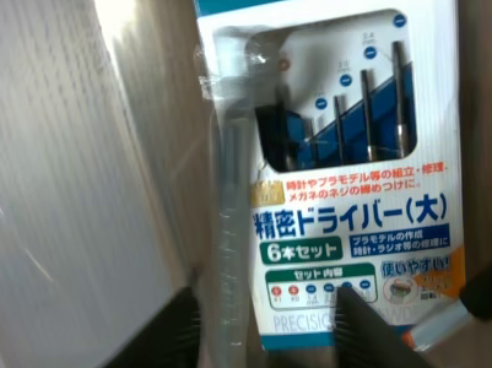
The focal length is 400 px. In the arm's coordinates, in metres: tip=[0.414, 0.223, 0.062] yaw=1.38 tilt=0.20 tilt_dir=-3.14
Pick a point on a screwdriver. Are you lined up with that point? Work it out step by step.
Screwdriver: pixel (404, 130)
Spot straight below the gripper: (270, 239)
Error right in the image ≈ 0.043 m
Error up in the image ≈ 0.039 m
Image right, in the arm's axes = (cos(yaw), sin(yaw)) = (cos(1.38), sin(1.38)) = (0.190, 0.982)
Image up, in the arm's axes = (-sin(yaw), cos(yaw)) = (-0.982, 0.190)
Move = error right × image right + error up × image up = 0.043 × (0.190, 0.982) + 0.039 × (-0.982, 0.190) = (-0.030, 0.050) m
New position = tip + move = (0.414, 0.223) + (-0.030, 0.050) = (0.384, 0.273) m
Distance to move = √((-0.030)² + 0.050²) = 0.058 m
Lined up (within 0.02 m)? 0.058 ≥ 0.02, so no
